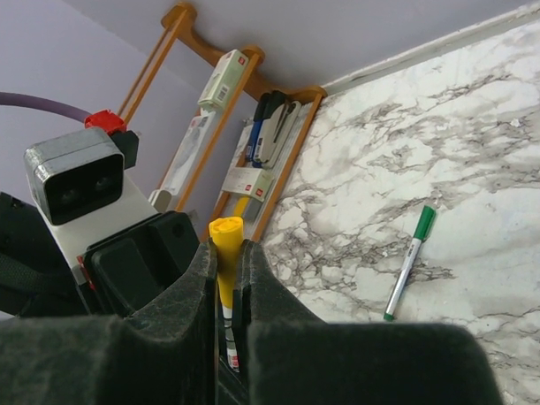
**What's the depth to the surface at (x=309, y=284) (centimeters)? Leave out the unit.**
55.4

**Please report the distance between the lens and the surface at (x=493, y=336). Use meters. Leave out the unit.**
0.360

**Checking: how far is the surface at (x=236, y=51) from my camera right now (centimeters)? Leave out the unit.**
69.4

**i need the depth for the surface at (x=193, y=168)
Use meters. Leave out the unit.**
0.674

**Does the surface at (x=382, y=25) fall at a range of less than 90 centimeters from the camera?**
yes

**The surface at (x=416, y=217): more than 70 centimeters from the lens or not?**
no

